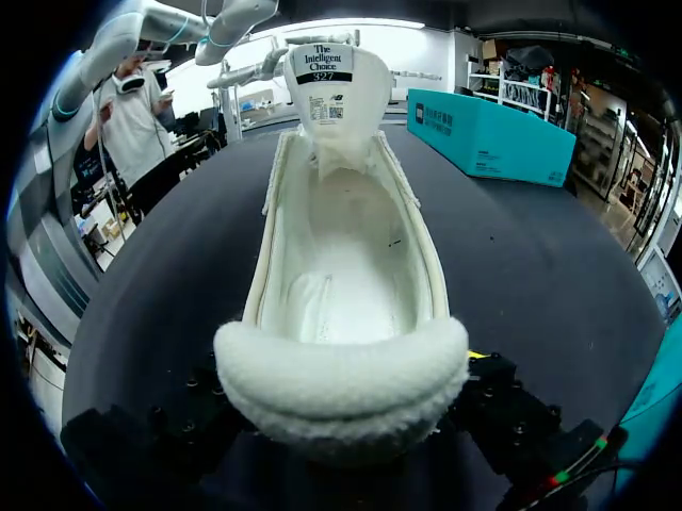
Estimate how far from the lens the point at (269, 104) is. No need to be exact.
approx. 3.05 metres
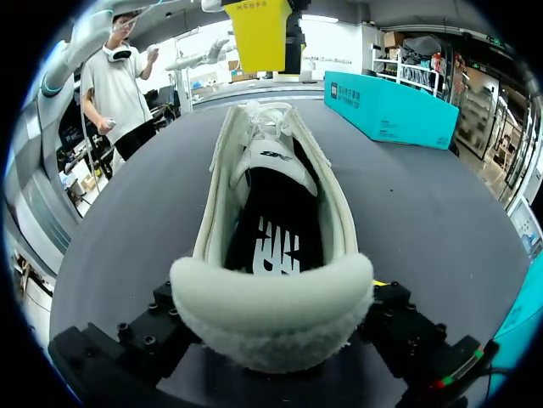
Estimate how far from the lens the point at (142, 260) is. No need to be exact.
approx. 0.15 metres
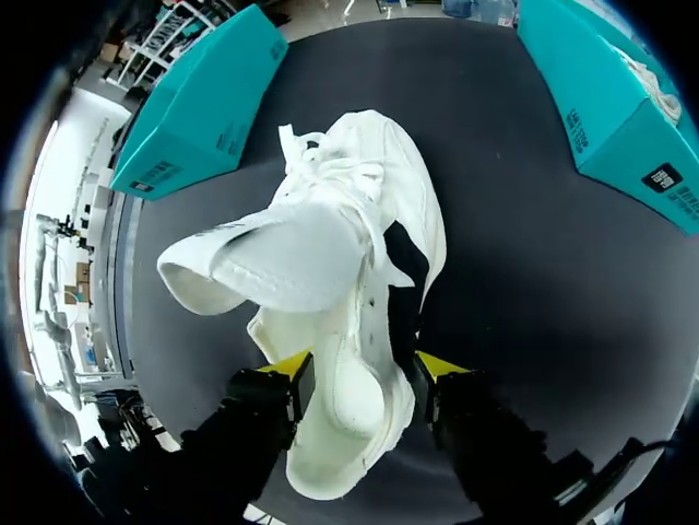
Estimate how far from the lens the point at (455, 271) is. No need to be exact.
approx. 0.18 metres
